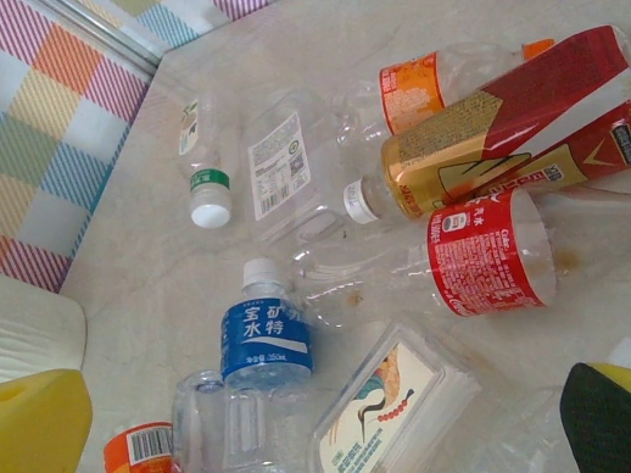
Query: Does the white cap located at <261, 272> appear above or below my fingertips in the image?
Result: The white cap located at <261, 272> appears above the fingertips in the image.
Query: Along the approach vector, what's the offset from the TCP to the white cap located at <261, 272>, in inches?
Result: Roughly 9 inches.
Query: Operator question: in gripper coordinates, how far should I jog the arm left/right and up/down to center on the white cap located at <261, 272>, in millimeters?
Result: You'd move 46 millimeters left and 130 millimeters down.
